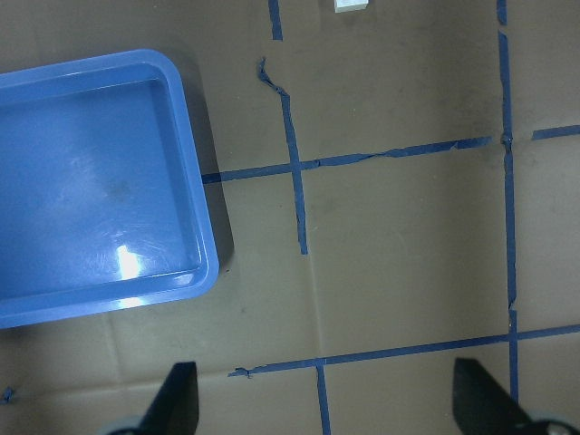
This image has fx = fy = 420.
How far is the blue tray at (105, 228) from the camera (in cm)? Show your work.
Real size ≈ 26.2 cm
Edges: (71, 62), (111, 309)
Size in the image = sqrt((111 - 71)^2 + (309 - 62)^2) = 250 px
Depth = focal length * real size / size in the image = 420 * 26.2 / 250 = 44.0 cm
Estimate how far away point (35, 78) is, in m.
0.42
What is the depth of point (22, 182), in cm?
47.0
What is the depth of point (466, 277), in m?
0.50
